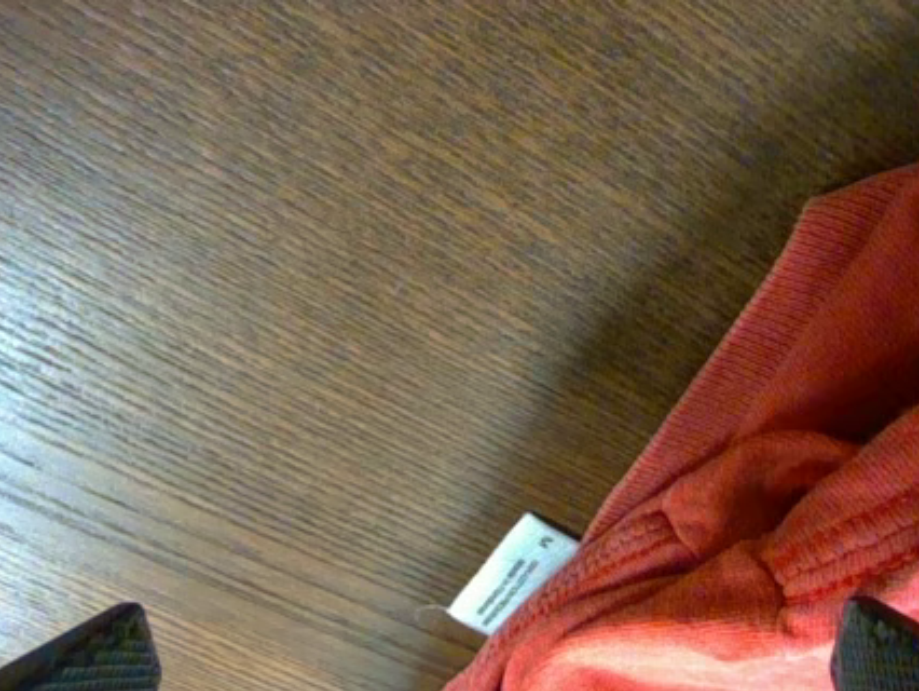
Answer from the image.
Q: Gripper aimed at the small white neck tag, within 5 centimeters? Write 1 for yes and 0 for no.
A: 1
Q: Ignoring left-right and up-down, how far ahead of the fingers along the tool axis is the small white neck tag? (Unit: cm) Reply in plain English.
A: About 5.1 centimeters along the axis.
